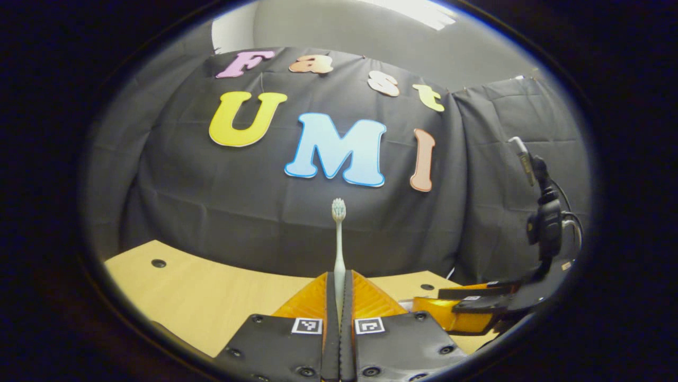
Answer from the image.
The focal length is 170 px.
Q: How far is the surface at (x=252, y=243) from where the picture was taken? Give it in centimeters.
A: 60 cm
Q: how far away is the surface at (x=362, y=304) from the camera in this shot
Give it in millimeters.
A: 80 mm
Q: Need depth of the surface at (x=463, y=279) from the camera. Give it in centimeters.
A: 71 cm
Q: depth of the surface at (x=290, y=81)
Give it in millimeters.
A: 668 mm
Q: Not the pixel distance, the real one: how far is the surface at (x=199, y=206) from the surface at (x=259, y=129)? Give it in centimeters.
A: 46 cm
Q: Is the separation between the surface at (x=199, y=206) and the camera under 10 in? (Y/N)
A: N
